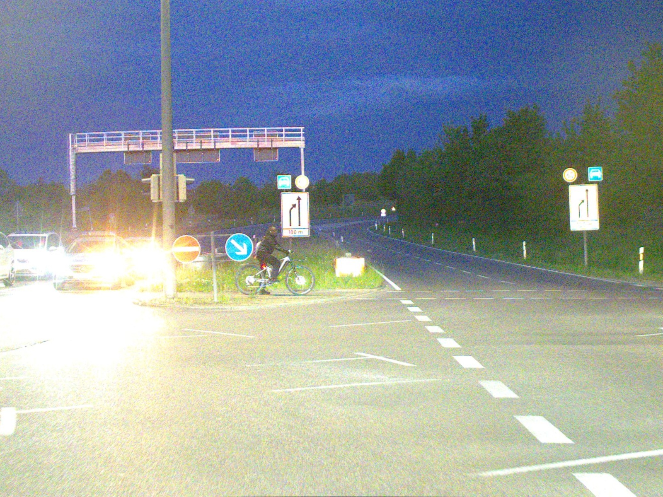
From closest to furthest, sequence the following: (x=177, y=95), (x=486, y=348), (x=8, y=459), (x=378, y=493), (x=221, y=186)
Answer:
(x=378, y=493) → (x=8, y=459) → (x=486, y=348) → (x=221, y=186) → (x=177, y=95)

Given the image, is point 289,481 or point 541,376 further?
point 541,376

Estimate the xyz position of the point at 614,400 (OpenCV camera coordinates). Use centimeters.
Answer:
(267, 143, 1340)

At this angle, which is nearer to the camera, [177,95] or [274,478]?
[274,478]

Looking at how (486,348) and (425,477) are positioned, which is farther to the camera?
(486,348)

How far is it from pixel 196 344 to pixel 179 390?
5.92 m

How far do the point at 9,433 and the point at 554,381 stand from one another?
20.8 ft

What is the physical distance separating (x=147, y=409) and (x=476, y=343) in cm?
852

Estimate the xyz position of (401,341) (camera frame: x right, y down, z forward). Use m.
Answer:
(1.01, 1.33, 20.40)

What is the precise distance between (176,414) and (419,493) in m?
4.32

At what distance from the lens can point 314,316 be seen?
2619 centimetres

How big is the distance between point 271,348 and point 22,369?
4.19m

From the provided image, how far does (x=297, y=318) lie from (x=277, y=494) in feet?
57.0

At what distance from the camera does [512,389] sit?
46.6ft

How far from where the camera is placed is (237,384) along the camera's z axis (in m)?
14.6

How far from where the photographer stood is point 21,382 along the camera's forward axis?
14.6 metres

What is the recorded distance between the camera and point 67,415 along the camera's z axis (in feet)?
40.0

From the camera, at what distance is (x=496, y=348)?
63.3ft

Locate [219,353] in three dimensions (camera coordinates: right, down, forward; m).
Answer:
(-1.46, 1.36, 18.46)

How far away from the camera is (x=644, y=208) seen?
74412mm

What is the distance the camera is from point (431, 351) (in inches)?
734

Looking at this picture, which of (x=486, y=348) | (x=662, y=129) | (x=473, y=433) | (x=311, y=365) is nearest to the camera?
(x=473, y=433)

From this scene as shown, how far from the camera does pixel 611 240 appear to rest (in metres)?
71.6
